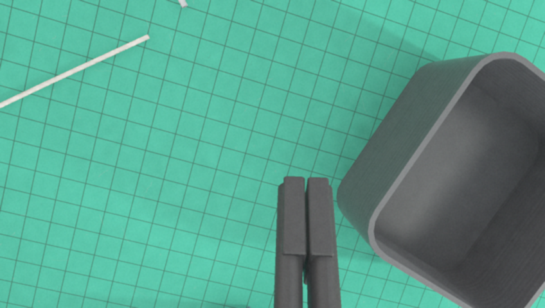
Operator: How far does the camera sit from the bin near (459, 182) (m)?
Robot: 0.312
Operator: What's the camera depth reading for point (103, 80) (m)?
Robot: 0.275
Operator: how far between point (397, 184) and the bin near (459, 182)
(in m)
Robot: 0.114
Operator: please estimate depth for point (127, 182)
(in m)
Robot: 0.289
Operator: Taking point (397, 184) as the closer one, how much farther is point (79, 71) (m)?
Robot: 0.043
